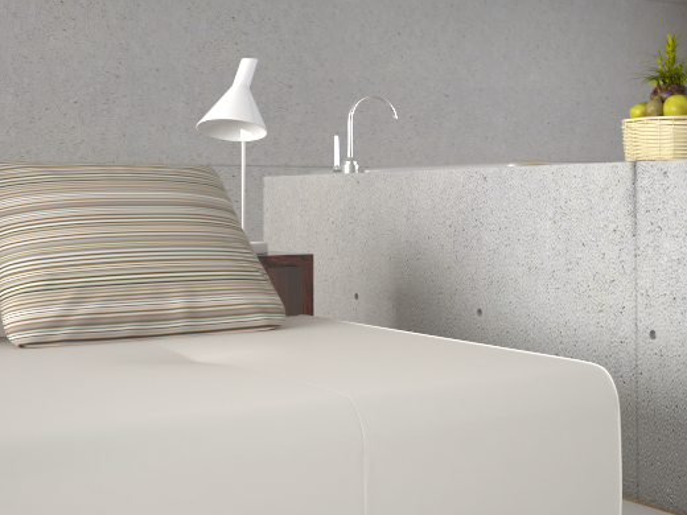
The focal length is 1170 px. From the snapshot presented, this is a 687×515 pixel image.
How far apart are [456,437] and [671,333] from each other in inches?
46.1

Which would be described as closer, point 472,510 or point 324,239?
point 472,510

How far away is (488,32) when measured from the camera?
7.30 metres

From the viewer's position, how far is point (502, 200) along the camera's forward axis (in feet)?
13.1

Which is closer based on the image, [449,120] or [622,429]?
[622,429]

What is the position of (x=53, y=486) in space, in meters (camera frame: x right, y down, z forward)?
(-0.47, 0.37, 1.99)

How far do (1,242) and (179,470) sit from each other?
4.75 feet

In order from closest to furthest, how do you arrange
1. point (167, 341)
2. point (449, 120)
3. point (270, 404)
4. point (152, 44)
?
point (270, 404)
point (167, 341)
point (152, 44)
point (449, 120)

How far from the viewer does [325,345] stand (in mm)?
3110

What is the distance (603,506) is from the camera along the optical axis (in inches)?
102

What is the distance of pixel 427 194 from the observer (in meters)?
4.38

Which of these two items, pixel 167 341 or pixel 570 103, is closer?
pixel 167 341

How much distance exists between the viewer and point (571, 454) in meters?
2.55

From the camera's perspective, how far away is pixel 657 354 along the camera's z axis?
3364 mm

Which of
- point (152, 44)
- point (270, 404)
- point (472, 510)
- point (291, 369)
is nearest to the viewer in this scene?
point (270, 404)

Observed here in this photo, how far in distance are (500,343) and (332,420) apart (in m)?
1.84

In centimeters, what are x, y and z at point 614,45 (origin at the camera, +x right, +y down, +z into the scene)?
(187, -146, 784)

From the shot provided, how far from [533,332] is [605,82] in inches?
172

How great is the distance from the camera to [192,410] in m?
2.21

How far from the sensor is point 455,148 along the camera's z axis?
721 cm

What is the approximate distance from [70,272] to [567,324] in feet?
5.01

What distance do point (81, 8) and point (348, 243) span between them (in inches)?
83.9

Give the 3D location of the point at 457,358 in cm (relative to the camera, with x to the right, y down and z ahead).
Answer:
(28, 24, 281)
